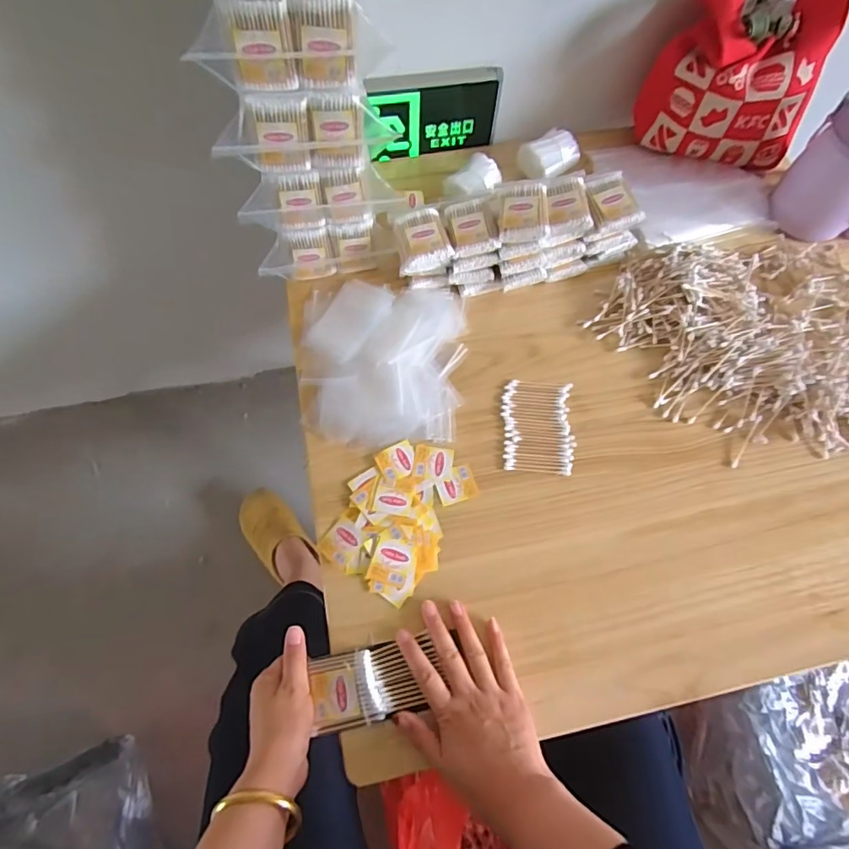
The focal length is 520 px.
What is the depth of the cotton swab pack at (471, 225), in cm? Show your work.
Opposite edges: (463, 201), (479, 255)
Actual span ≈ 6.9 cm
Span in pixels = √((479 − 463)² + (255 − 201)²) = 56 px
Depth = focal length × actual span ÷ span in pixels = 520 × 6.9 ÷ 56 = 64.1 cm
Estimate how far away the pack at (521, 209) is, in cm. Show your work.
Opposite edges: (522, 180), (522, 243)
Actual span ≈ 7.5 cm
Span in pixels = 243 − 180 = 63 px
Depth = focal length × actual span ÷ span in pixels = 520 × 7.5 ÷ 63 = 61.9 cm
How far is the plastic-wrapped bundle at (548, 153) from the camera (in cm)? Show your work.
Opposite edges: (519, 170), (576, 141)
Actual span ≈ 9.2 cm
Span in pixels = √((576 − 519)² + (170 − 141)²) = 64 px
Depth = focal length × actual span ÷ span in pixels = 520 × 9.2 ÷ 64 = 74.8 cm
